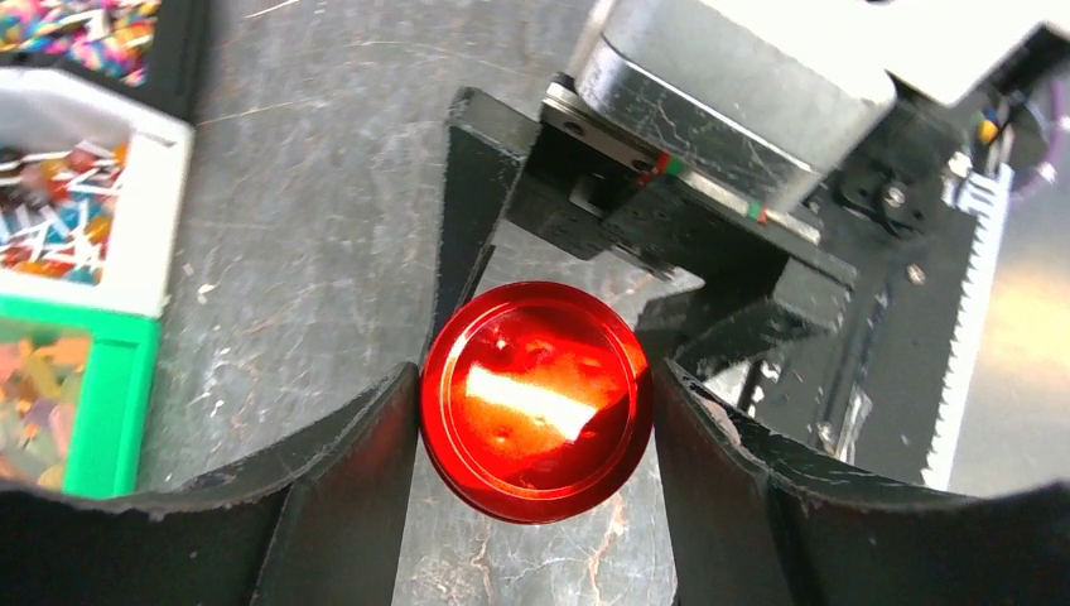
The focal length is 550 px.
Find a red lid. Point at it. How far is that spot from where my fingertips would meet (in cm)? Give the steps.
Where the fingertips would meet: pixel (536, 373), depth ~ 14.9 cm
Red lid: pixel (536, 407), depth ~ 14.0 cm
Forward = object depth - fingertip depth = 14.0 - 14.9 = -0.9 cm
Right of the fingertips ~ 0.0 cm
Down from the fingertips ~ 0.8 cm
Straight-line distance = sqrt(forward**2 + right**2 + down**2) = sqrt((-0.9)**2 + 0.0**2 + 0.8**2) = 1.2 cm
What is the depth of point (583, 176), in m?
0.176
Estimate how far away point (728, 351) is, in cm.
16.2
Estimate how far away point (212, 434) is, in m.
0.313
